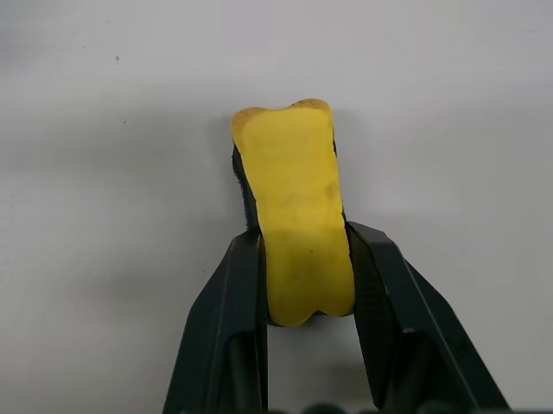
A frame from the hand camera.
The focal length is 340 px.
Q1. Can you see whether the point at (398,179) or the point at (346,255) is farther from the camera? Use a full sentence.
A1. Comparing how far the point at (398,179) and the point at (346,255) are from the camera, the farther is the point at (398,179).

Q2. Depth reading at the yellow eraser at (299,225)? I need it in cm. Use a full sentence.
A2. The camera sees the yellow eraser at (299,225) at a depth of 9 centimeters.

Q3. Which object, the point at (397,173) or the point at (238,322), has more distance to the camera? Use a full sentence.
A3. Of the point at (397,173) and the point at (238,322), the one with the larger depth is the point at (397,173).

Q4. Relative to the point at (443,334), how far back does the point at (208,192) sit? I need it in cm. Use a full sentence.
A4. How much farther the point at (208,192) is than the point at (443,334) from the camera: 5 centimeters.

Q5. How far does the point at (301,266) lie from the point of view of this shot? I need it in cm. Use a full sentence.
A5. By my estimate, the point at (301,266) is 9 centimeters from the camera.

